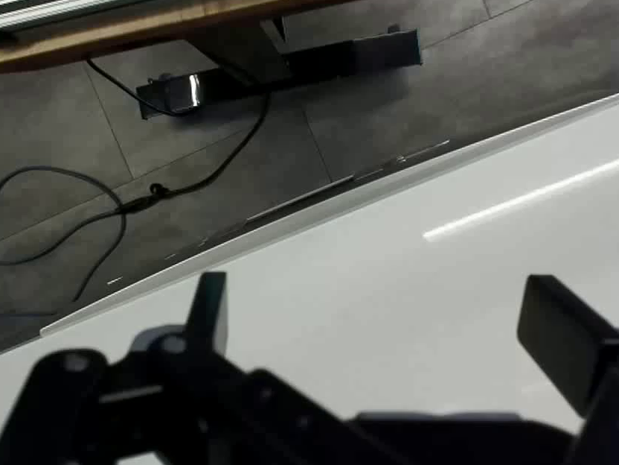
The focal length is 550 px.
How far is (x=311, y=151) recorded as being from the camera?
4.650 feet

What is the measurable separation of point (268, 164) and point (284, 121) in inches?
4.57

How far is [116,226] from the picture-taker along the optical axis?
1.468 m

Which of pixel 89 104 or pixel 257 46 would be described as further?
pixel 89 104

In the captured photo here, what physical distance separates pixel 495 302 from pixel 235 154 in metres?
1.065

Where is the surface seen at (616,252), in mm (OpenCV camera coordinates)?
(237, 16, 444)

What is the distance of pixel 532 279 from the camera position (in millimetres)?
161

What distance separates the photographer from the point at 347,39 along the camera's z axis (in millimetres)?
1431

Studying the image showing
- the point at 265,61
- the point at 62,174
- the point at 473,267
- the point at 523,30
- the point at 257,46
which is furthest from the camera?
the point at 62,174

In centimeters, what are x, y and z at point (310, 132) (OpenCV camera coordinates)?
(0.1, -25.8, 141.2)

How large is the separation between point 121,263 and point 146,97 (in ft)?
1.498

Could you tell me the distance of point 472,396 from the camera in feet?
1.536

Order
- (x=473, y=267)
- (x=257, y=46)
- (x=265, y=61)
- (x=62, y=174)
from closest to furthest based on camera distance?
(x=473, y=267) → (x=257, y=46) → (x=265, y=61) → (x=62, y=174)

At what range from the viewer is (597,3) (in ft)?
4.400

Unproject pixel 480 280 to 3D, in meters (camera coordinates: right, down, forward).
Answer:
(0.138, 0.039, 0.456)

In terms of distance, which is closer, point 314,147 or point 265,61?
point 265,61

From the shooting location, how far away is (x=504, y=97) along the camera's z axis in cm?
137.8

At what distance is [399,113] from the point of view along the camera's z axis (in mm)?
1394

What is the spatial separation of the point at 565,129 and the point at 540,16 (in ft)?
3.517

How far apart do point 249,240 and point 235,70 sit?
710 mm

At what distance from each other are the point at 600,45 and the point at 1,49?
51.08 inches

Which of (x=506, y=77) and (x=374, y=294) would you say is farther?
(x=506, y=77)

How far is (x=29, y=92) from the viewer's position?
144.6 cm
